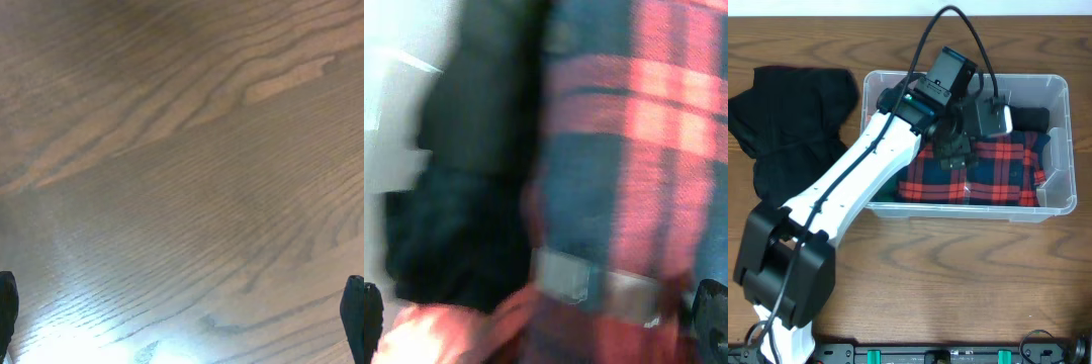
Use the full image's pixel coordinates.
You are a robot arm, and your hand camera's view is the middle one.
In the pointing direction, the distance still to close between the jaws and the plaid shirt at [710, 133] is 3.8 cm.
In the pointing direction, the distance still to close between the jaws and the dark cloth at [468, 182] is 11.2 cm.
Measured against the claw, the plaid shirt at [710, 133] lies right.
